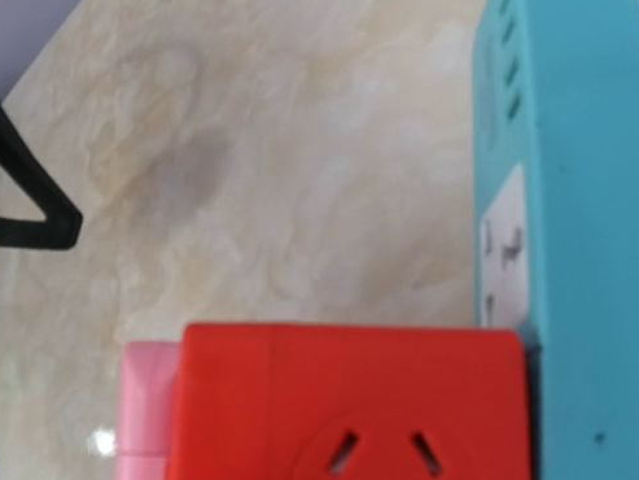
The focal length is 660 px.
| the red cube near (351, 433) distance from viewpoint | 10.4 cm |
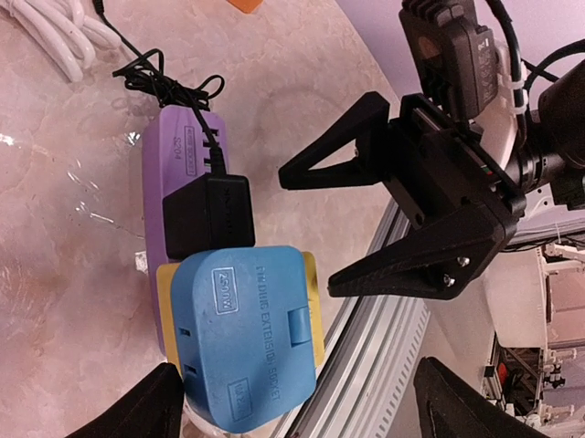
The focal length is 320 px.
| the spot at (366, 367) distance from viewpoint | 31.6 cm |
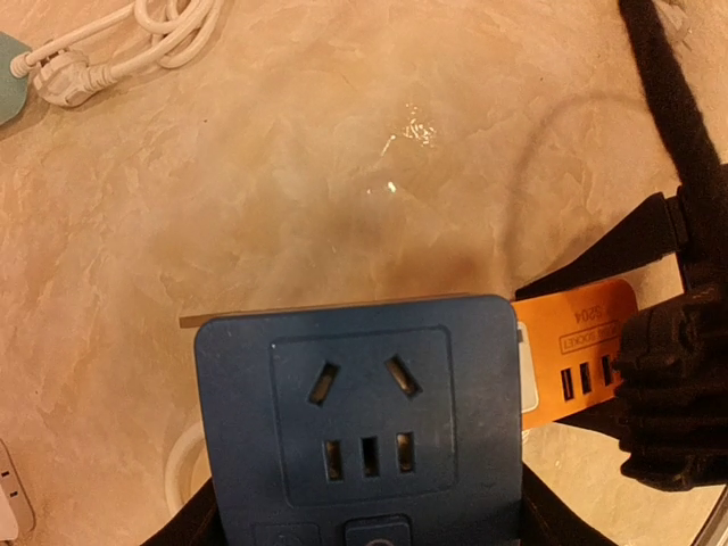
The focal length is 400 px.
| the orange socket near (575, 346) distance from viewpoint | 13.6 cm |
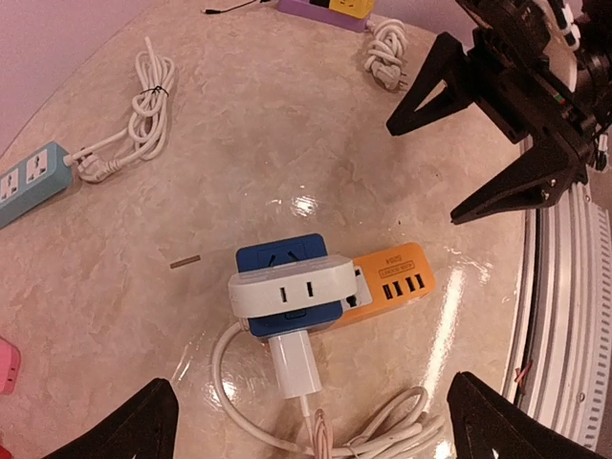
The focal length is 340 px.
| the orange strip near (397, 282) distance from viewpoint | 27.8 cm |
